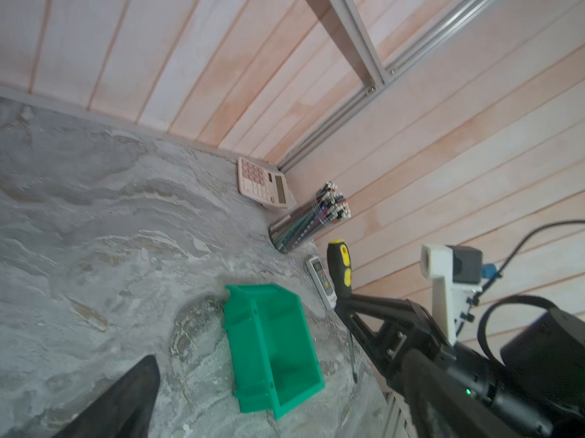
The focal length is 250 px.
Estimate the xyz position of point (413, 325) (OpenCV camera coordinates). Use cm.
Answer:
(11.9, 9.9, 24.6)

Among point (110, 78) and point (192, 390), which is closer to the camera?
point (192, 390)

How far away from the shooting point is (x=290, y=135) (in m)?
0.760

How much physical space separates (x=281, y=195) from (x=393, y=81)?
418 mm

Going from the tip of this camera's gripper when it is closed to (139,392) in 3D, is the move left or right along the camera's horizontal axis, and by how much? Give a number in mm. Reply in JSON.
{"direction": "left", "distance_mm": 44}

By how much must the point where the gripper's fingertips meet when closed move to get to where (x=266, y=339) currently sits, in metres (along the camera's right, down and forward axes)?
(-0.043, 0.155, 0.353)

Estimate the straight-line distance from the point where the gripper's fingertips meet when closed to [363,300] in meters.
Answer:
0.213

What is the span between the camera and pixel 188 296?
14.46 inches

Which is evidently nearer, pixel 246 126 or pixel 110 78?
pixel 110 78

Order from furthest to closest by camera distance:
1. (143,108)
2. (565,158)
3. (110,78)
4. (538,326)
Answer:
(565,158), (143,108), (110,78), (538,326)

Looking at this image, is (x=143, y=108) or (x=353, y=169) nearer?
(x=143, y=108)

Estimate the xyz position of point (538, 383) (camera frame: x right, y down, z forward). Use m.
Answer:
(0.211, 0.132, 0.218)

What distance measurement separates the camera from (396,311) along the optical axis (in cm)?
26.5

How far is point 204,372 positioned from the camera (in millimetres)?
333

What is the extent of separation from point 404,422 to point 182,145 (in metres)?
0.881

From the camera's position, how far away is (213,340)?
0.365 m

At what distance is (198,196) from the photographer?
18.86 inches

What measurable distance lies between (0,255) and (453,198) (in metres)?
0.811

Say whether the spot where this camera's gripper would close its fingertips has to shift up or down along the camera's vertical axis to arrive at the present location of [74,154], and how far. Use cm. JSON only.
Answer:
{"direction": "up", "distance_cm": 13.9}

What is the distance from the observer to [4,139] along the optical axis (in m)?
0.279

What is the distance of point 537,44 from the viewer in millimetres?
554

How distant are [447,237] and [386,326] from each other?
48.0 cm

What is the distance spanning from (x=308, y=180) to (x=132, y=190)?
565 millimetres

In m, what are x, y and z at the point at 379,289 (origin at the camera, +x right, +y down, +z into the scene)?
(0.255, 0.196, 0.732)

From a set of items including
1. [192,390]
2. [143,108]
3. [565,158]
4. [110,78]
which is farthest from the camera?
[565,158]

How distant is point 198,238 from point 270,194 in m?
0.257

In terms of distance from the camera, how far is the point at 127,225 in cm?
34.6
